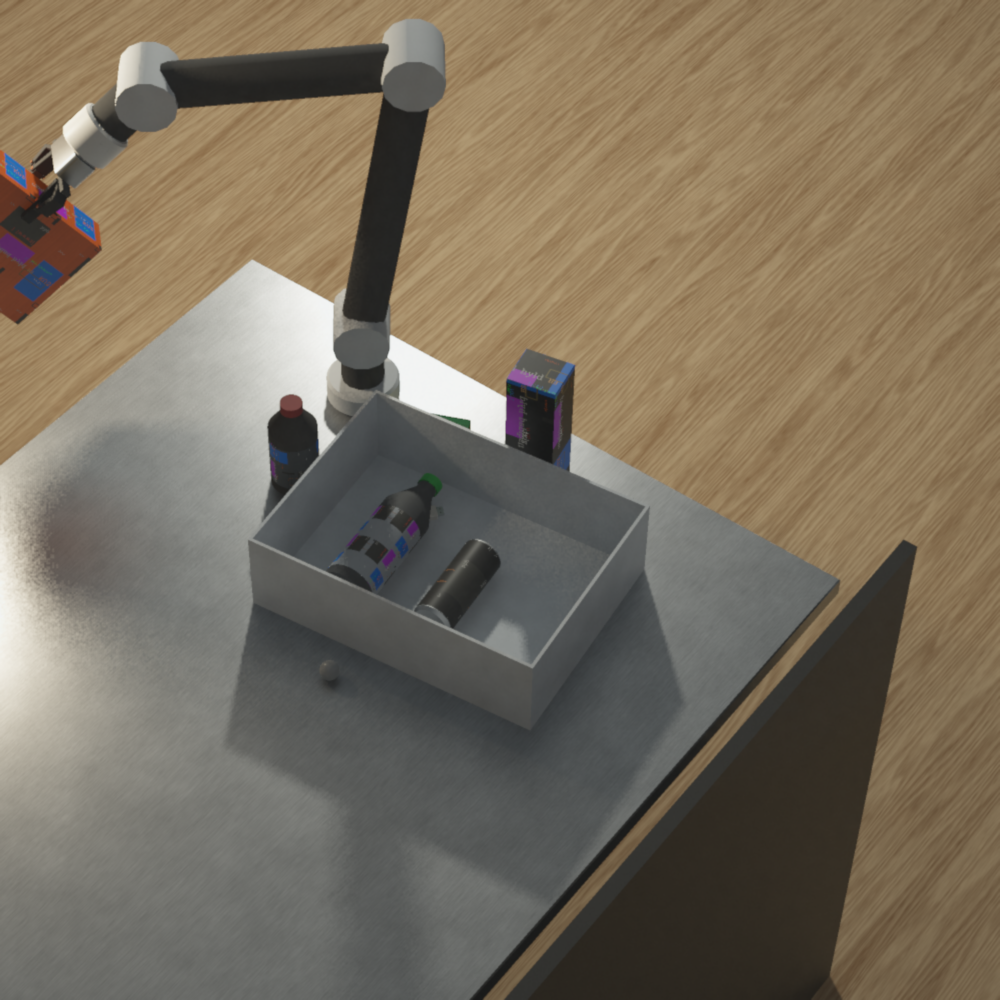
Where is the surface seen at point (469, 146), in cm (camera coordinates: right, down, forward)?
(-6.1, -71.1, 520.4)

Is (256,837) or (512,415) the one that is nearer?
(256,837)

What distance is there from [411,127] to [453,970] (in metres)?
1.010

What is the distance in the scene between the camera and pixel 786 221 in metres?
5.066

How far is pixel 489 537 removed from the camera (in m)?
3.337

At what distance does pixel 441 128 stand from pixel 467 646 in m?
2.350

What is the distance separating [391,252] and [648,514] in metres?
0.469

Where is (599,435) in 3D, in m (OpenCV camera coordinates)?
(0.179, -0.116, 4.667)

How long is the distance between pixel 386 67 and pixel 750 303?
1.940m

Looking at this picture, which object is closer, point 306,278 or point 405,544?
point 405,544

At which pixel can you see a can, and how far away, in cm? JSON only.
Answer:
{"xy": [460, 583], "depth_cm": 321.7}

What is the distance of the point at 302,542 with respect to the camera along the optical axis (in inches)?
130.62

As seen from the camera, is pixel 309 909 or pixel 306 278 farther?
pixel 306 278

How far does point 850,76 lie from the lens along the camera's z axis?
5375 millimetres

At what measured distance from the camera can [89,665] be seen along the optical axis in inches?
125.54

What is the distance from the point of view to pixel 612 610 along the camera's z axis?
3.252m

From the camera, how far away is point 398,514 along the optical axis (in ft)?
10.731

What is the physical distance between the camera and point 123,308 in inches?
191.75
